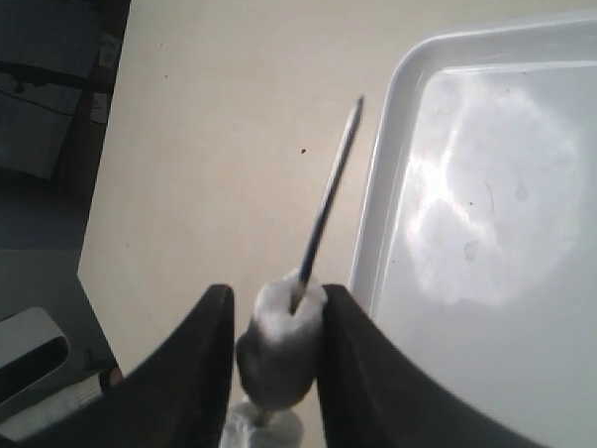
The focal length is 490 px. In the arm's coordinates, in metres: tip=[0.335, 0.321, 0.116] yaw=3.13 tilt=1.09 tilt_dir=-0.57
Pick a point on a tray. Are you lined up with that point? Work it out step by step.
Tray: pixel (474, 267)
Where the gripper would land if lowered straight down: (557, 301)
Offset right in the picture ≈ -0.035 m
Offset up in the picture ≈ 0.013 m
Picture right, in the arm's axes = (cos(yaw), sin(yaw)) = (cos(3.13), sin(3.13)) = (-1.000, 0.012)
Picture up, in the arm's axes = (-sin(yaw), cos(yaw)) = (-0.012, -1.000)
Move = offset right * picture right + offset up * picture up = -0.035 * (-1.000, 0.012) + 0.013 * (-0.012, -1.000) = (0.035, -0.013) m
Target = tip + move = (0.335, 0.321) + (0.035, -0.013) = (0.370, 0.308) m
Length of the move = sqrt(0.035^2 + (-0.013)^2) = 0.037 m
Lined up (within 0.02 m)? 0.037 >= 0.02, so no
